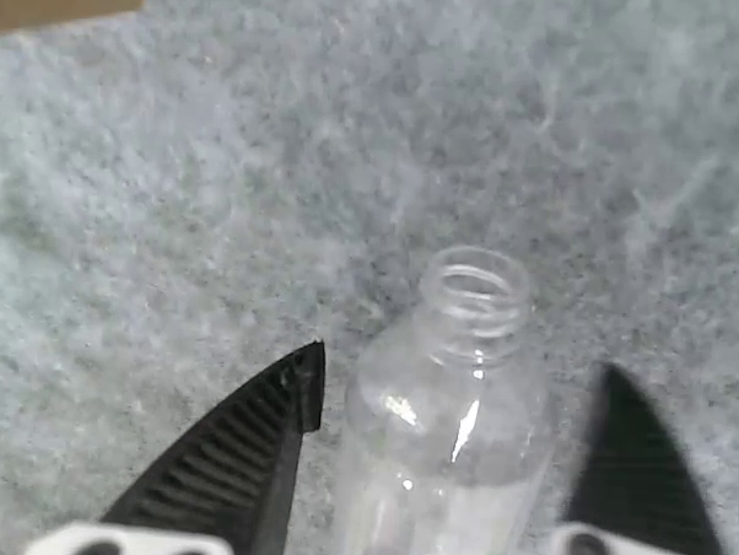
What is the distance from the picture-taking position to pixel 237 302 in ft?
0.419

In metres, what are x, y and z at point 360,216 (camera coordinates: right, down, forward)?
(-0.002, -0.013, 0.114)

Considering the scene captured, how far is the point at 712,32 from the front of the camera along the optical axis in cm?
9.2

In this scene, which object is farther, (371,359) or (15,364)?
(15,364)

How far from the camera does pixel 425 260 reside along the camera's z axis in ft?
0.381

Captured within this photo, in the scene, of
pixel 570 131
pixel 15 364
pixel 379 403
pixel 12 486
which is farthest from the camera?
pixel 12 486

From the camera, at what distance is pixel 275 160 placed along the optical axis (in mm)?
113

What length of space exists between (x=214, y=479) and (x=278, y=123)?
67mm

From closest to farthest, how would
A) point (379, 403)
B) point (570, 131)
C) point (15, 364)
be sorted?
point (570, 131) < point (379, 403) < point (15, 364)

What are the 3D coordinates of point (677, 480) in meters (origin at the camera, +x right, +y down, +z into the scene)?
(0.049, 0.032, 0.087)

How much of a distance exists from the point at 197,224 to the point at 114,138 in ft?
0.078

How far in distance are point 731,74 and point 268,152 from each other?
0.282 ft

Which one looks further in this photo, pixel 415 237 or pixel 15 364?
pixel 15 364

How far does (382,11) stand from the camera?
0.323 feet

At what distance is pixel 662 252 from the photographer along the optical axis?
0.358 feet

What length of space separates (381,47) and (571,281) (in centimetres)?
6.0

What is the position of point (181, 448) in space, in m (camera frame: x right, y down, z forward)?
(-0.032, 0.029, 0.094)

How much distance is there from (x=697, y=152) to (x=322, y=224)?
0.073m

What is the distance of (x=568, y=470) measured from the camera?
0.130 metres

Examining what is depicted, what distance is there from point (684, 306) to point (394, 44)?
3.08 inches

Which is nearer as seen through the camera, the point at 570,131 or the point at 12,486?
the point at 570,131

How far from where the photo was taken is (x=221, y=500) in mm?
87

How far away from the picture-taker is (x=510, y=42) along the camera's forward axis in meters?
0.097
